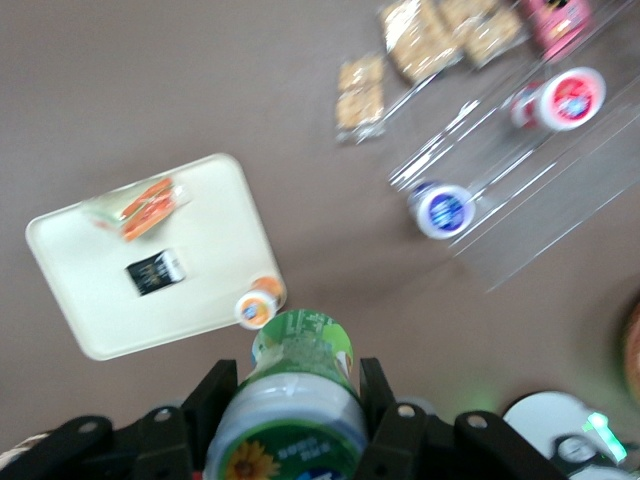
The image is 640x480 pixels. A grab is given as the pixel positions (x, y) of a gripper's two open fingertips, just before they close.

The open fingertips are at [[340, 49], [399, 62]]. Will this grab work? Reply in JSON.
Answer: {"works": false, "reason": "slips"}

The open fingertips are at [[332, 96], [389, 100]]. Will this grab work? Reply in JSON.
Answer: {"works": true}

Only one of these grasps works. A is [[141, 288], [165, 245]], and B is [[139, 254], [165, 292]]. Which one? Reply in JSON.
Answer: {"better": "B", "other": "blocked"}

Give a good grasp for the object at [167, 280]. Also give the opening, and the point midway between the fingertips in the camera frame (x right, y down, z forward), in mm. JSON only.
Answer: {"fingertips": [[144, 251], [166, 292]], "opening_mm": 76, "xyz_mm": [-277, 52, 630]}

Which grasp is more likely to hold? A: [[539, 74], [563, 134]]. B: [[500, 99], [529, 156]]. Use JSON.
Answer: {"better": "A", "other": "misses"}

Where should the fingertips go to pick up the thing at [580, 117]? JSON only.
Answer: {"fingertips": [[552, 65], [558, 139]]}

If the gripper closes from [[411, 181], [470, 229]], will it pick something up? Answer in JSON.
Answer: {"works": true}

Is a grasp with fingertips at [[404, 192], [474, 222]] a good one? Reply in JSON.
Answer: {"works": true}

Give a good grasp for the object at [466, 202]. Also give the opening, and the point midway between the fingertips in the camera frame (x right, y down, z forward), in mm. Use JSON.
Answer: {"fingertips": [[418, 236], [460, 179]], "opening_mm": 79, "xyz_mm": [132, -37, 441]}

